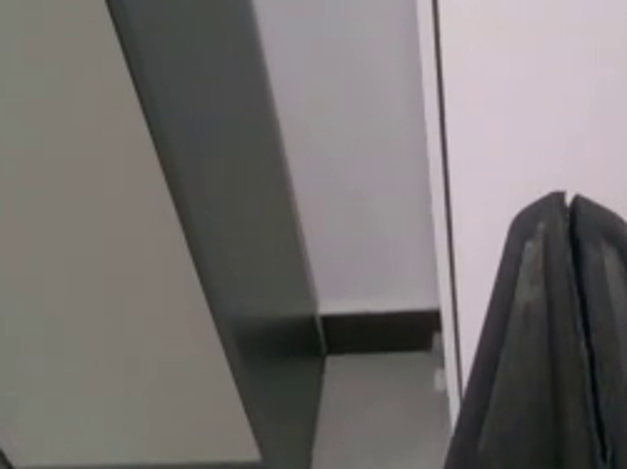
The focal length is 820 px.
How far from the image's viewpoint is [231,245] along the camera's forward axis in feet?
2.635

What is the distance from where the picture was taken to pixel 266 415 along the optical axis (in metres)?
0.879

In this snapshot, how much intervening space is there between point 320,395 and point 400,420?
0.398 feet

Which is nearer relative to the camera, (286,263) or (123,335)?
(123,335)

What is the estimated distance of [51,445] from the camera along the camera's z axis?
90.8 cm

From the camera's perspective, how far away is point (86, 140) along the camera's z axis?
26.15 inches

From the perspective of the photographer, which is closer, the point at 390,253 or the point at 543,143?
the point at 543,143

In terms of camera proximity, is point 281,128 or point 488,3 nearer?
point 488,3

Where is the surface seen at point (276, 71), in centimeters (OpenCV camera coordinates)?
(-3.6, -18.0, 93.1)

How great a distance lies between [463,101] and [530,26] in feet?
0.252

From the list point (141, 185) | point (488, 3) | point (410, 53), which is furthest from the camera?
point (410, 53)

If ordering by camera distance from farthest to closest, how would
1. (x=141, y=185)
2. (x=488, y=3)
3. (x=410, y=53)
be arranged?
(x=410, y=53) > (x=141, y=185) > (x=488, y=3)

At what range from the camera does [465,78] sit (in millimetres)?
589

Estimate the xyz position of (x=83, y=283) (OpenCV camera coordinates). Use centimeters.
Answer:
(-19.0, 4.3, 75.6)

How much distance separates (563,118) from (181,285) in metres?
0.360

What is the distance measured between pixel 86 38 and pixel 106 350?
0.314 meters

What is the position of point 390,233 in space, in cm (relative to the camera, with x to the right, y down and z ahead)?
(10.3, -0.2, 105.1)

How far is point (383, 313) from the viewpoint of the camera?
1127 mm

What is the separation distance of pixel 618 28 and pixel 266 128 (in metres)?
0.459

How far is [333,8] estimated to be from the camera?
2.877 feet

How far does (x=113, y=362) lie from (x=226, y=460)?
0.567 ft

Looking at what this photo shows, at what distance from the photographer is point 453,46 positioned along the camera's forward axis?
0.573 meters

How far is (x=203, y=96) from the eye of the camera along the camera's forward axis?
74.1 cm
